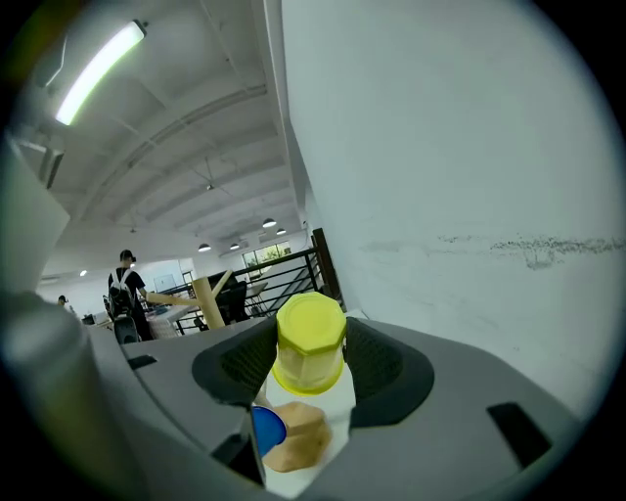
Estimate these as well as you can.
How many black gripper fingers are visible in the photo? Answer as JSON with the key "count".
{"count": 2}
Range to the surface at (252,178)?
13ft
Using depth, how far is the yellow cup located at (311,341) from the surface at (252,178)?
15ft
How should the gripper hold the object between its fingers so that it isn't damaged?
Gently, without squeezing too hard
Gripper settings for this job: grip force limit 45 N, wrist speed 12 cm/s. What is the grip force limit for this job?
The grip force limit is 45 N.
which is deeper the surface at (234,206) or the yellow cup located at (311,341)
The surface at (234,206)
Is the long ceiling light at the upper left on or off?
On
